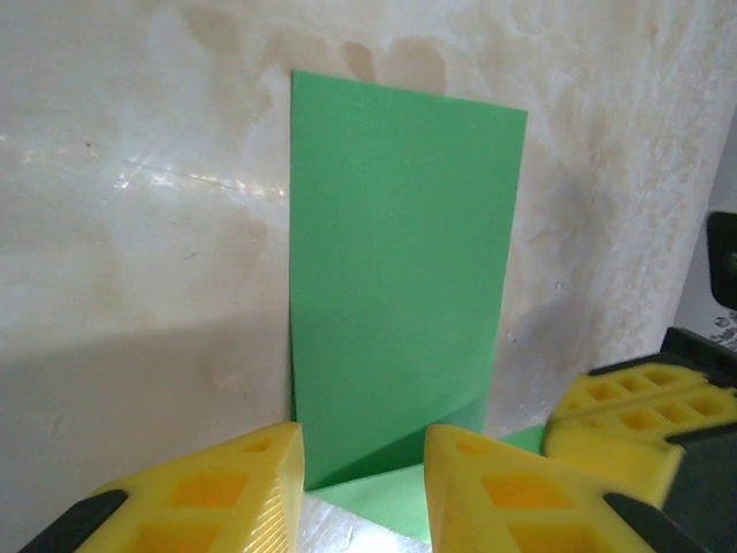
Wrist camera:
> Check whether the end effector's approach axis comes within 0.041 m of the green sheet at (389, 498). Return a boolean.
False
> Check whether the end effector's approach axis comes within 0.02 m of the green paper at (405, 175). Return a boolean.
False
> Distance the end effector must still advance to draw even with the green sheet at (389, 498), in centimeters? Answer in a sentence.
The green sheet at (389, 498) lies ahead of the gripper tips, along the gripper axis, by 3.9 cm.
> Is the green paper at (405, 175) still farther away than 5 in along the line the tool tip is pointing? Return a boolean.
False
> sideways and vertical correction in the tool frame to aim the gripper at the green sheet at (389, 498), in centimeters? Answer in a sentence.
Aligning the claw with the green sheet at (389, 498) in the tool frame takes 0.9 cm right and 6.5 cm down.
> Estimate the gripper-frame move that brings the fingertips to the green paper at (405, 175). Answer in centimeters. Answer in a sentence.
Using the gripper's own axes, the move from the fingertips to the green paper at (405, 175) is 1.1 cm right, 4.3 cm up and 5.7 cm forward.
